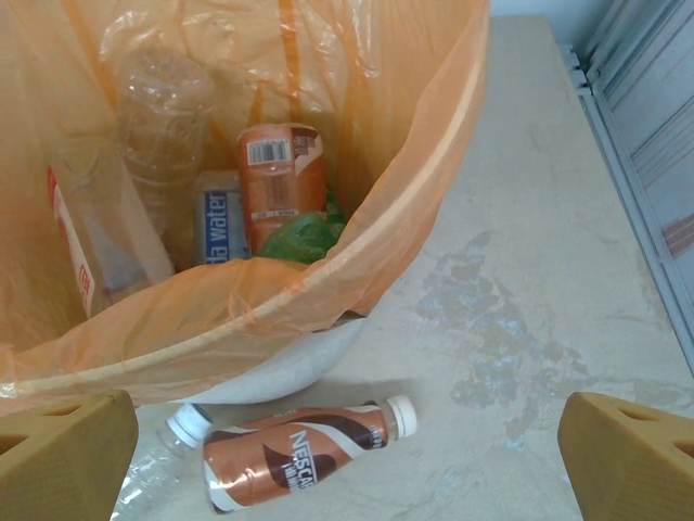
1. Guess how far the orange bag at (412, 207) is from the lens.
11.0 cm
2. Guess how far the point at (135, 107) is from the lens.
27.4 cm
3. Guess how far the point at (24, 111) is from the lens.
25.5 cm
